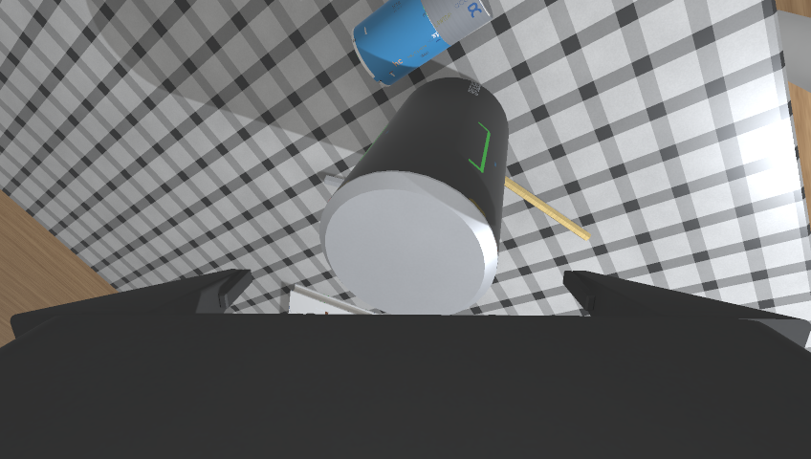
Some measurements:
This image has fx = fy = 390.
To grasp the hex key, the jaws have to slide right.
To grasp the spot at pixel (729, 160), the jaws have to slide right.
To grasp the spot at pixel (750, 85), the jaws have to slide right.
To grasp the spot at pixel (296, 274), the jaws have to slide left.
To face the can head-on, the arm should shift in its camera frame up.
